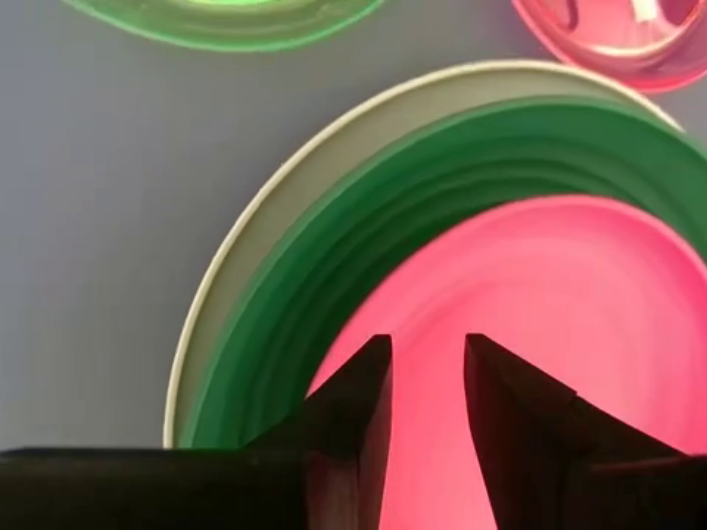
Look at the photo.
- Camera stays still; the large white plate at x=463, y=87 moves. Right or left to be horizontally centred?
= left
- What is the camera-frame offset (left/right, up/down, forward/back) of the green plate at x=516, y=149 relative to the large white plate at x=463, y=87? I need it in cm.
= right: 1.8; down: 2.1; back: 0.0
